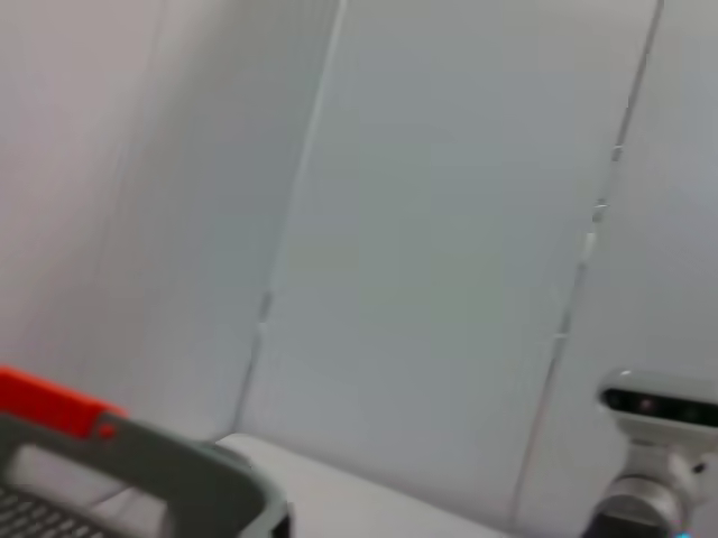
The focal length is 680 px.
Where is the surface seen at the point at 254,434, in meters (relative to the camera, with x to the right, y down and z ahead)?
(-0.138, 0.227, 0.967)

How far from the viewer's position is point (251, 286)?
2.934 feet

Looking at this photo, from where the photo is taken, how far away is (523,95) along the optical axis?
2.897 ft

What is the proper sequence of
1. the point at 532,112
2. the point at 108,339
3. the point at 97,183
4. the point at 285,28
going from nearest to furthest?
the point at 97,183, the point at 108,339, the point at 285,28, the point at 532,112

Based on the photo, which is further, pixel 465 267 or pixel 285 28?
pixel 465 267

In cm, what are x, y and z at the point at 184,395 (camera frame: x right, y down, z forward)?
(-19.5, 14.2, 79.8)

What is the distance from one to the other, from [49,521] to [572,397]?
664 mm

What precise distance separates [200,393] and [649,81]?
0.675 m

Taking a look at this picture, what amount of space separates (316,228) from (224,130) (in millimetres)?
263

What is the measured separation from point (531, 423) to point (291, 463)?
1.049 ft

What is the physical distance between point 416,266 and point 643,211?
0.290 meters

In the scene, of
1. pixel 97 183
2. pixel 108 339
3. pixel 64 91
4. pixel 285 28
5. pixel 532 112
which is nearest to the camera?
pixel 64 91

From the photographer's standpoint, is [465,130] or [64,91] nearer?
[64,91]

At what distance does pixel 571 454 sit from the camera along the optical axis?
0.883 m

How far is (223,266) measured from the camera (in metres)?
0.797

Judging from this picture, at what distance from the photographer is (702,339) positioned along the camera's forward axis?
849 mm

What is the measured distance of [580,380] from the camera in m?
0.879

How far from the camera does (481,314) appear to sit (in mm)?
901

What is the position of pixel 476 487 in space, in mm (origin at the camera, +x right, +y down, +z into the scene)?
(164, 283, 909)

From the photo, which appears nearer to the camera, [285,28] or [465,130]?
[285,28]

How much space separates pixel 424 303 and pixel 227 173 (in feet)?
1.073

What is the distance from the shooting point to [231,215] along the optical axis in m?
0.777

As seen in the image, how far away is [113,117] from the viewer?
21.18 inches
